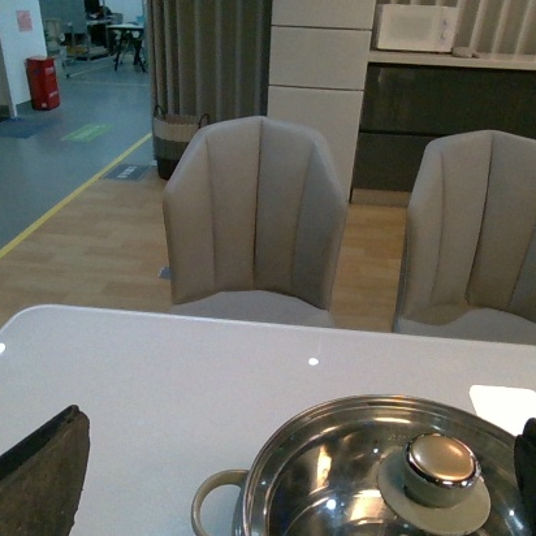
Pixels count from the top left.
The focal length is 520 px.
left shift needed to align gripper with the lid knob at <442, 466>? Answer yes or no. No.
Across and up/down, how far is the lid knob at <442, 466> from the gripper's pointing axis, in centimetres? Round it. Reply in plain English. The sideways and vertical offset from the gripper's axis to the lid knob at <442, 466> is 10 centimetres right and 16 centimetres down.
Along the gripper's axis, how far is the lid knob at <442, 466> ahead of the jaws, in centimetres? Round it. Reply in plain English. Along the tool axis, the lid knob at <442, 466> sits beyond the tool tip by 14 centimetres.
